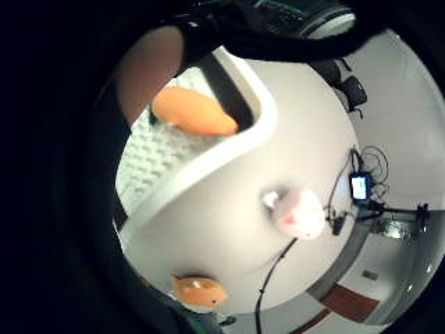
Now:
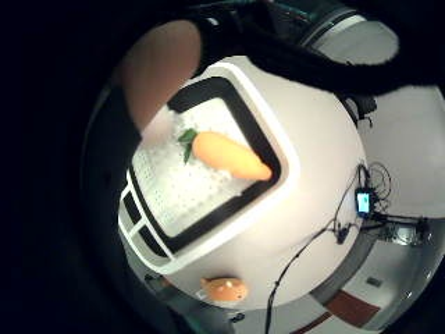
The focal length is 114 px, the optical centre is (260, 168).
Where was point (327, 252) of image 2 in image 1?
[322, 244]
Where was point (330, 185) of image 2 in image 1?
[321, 164]
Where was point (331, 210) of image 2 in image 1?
[324, 195]
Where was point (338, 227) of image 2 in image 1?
[333, 215]
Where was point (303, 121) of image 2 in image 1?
[287, 94]
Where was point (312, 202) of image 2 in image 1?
[300, 182]
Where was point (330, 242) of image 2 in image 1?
[325, 233]
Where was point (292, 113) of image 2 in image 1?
[275, 85]
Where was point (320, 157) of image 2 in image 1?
[307, 132]
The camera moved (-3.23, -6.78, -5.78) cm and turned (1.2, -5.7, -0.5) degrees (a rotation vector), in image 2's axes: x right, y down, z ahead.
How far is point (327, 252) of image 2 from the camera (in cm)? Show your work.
Match in image 1: (322, 244)
Lens distortion: too large to triangulate
Depth by eye ~ 34.5 cm
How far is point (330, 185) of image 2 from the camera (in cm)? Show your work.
Match in image 1: (321, 164)
Lens distortion: too large to triangulate
Depth by eye ~ 37.1 cm
